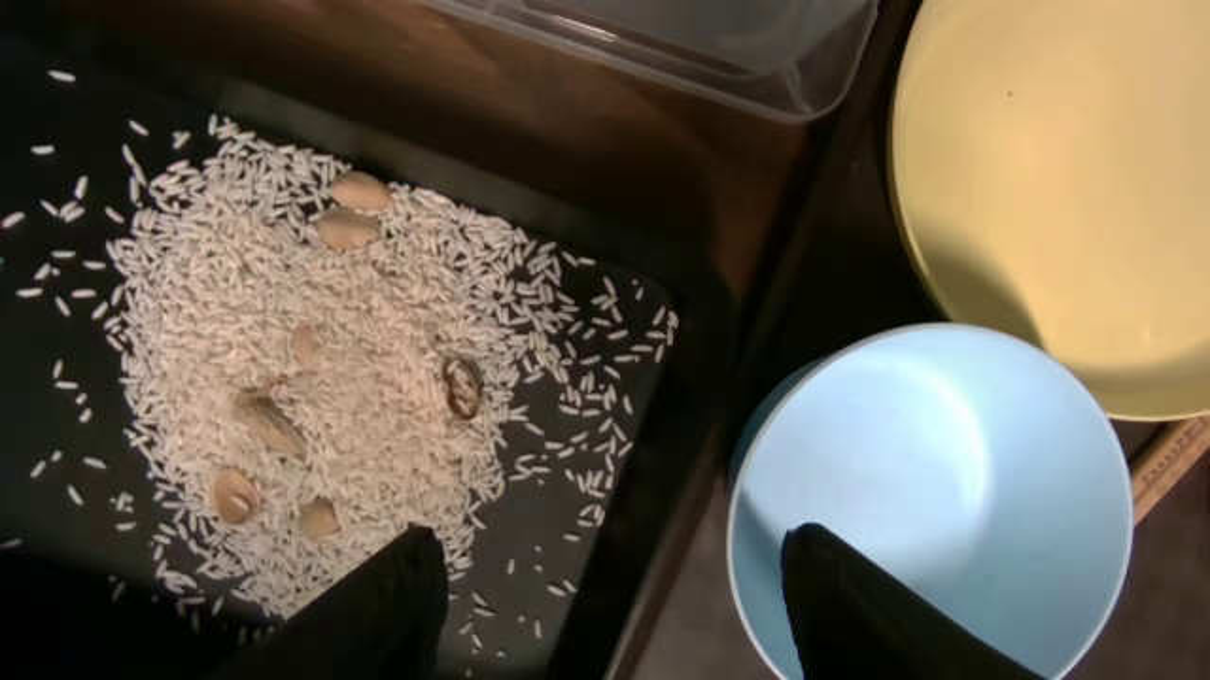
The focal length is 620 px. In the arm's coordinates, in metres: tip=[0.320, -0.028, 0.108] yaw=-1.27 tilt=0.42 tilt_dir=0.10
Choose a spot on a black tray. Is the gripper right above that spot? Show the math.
Black tray: at (51, 573)
Going straight down, the gripper lands at: (576, 423)
Offset right in the image ≈ -0.174 m
Offset up in the image ≈ -0.051 m
Image right, in the arm's axes = (cos(yaw), sin(yaw)) = (cos(-1.27), sin(-1.27)) = (0.296, -0.955)
Image up, in the arm's axes = (-sin(yaw), cos(yaw)) = (0.955, 0.296)
Move = offset right * image right + offset up * image up = -0.174 * (0.296, -0.955) + (-0.051) * (0.955, 0.296) = (-0.100, 0.151) m
Target = tip + move = (0.320, -0.028) + (-0.100, 0.151) = (0.220, 0.123) m
Length of the move = sqrt((-0.100)^2 + 0.151^2) = 0.181 m
Lined up (within 0.02 m)? 0.181 >= 0.02, so no
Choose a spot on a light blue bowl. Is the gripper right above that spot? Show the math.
Light blue bowl: at (931, 444)
Going straight down, the gripper lands at: (576, 423)
Offset right in the image ≈ 0.126 m
Offset up in the image ≈ -0.009 m
Image right, in the arm's axes = (cos(yaw), sin(yaw)) = (cos(-1.27), sin(-1.27)) = (0.296, -0.955)
Image up, in the arm's axes = (-sin(yaw), cos(yaw)) = (0.955, 0.296)
Move = offset right * image right + offset up * image up = 0.126 * (0.296, -0.955) + (-0.009) * (0.955, 0.296) = (0.029, -0.123) m
Target = tip + move = (0.320, -0.028) + (0.029, -0.123) = (0.349, -0.151) m
Length of the move = sqrt(0.029^2 + (-0.123)^2) = 0.126 m
Lined up (within 0.02 m)? 0.126 >= 0.02, so no
